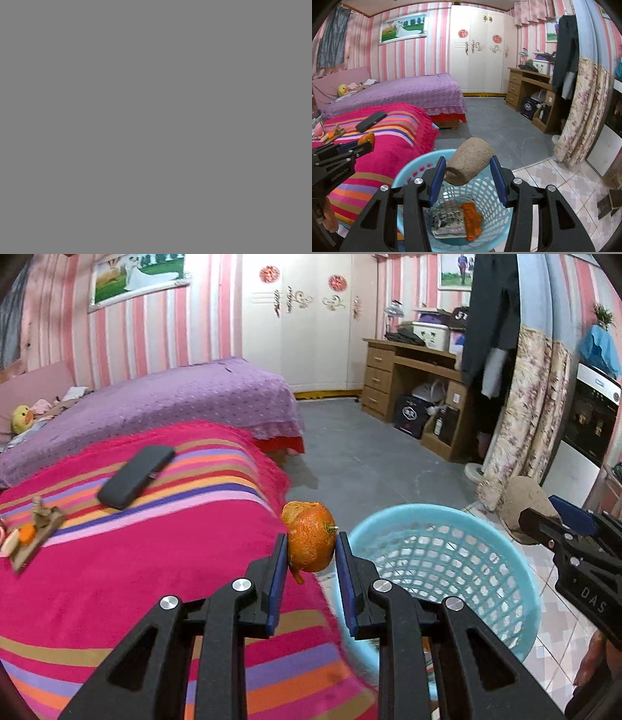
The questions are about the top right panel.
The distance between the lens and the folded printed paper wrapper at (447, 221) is 10.7 inches.
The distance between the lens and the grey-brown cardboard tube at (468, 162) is 4.7 inches.
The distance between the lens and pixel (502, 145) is 45.2 inches.
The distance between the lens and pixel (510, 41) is 83.4 inches.
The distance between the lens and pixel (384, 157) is 9.8 inches.
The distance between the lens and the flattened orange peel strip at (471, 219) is 12.2 inches.
